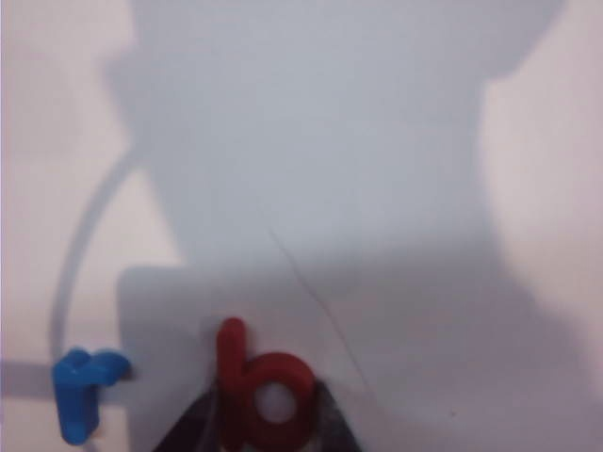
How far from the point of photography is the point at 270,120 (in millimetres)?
86

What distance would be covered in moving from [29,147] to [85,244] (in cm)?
2.4

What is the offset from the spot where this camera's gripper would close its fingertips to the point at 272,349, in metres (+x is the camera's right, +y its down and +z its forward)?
(0.001, -0.008, 0.003)

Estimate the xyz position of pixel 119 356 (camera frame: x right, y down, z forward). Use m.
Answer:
(-0.044, 0.031, 0.101)

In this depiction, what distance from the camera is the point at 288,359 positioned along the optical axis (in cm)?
9.7

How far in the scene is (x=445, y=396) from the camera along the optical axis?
0.319 feet

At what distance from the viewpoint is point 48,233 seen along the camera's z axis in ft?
0.317

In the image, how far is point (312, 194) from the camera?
0.292 ft

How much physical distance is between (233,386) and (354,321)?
3.0 cm

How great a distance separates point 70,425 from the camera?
0.334 ft

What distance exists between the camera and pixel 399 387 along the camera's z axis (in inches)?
3.85

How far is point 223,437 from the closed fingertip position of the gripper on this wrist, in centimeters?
1.5

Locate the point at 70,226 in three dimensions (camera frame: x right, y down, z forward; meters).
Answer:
(-0.053, 0.000, 0.096)

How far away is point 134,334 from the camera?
0.331 ft

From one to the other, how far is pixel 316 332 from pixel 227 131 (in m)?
0.048

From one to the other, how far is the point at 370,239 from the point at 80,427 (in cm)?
8.2

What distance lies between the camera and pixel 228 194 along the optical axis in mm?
91

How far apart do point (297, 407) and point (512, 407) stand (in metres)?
0.048

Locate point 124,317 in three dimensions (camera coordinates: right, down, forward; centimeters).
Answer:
(-4.2, 2.2, 10.0)

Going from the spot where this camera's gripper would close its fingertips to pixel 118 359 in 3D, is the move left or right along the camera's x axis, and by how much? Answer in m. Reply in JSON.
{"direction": "left", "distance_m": 0.035}
